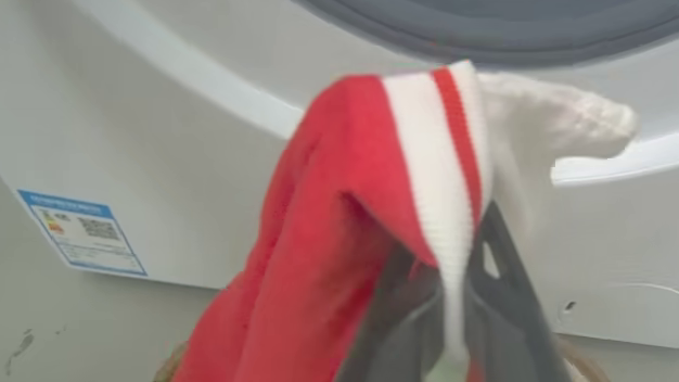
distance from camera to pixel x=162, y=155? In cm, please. approximately 38.6 cm
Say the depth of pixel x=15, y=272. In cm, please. approximately 58.8 cm
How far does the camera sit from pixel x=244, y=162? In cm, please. approximately 37.3 cm
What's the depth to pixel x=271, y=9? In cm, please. approximately 30.2 cm
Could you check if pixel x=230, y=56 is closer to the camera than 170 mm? no
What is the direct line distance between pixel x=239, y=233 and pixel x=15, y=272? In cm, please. approximately 27.2 cm
